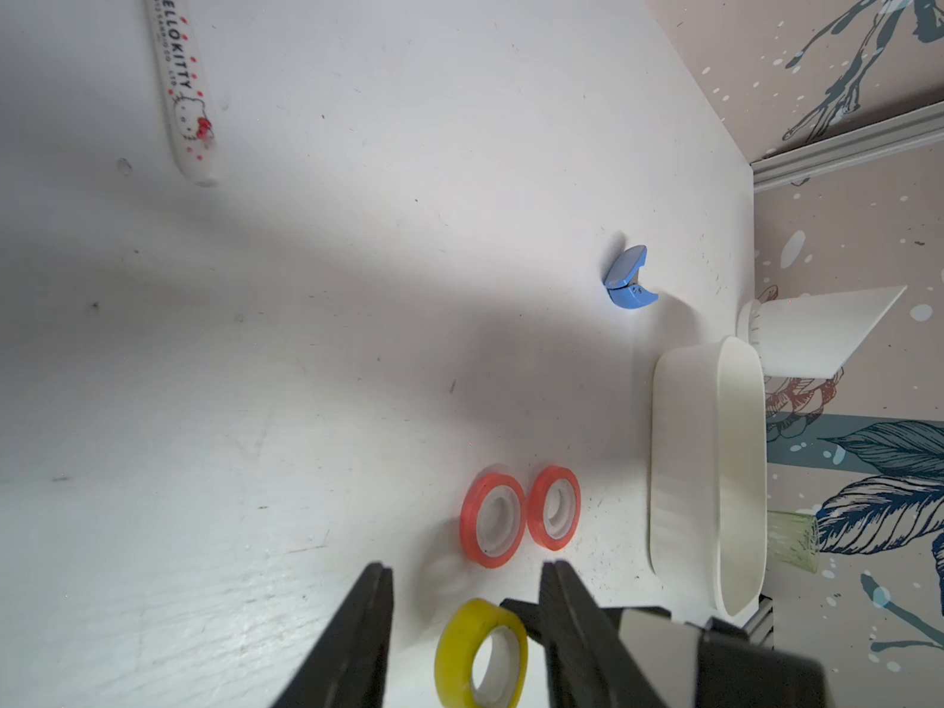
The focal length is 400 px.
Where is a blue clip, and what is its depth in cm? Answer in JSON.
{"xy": [629, 296], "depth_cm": 35.3}
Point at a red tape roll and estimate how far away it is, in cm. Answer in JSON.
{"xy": [554, 497], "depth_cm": 29.9}
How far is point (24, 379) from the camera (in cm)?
12.3
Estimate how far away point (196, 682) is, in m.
0.15
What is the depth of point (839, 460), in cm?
66.0
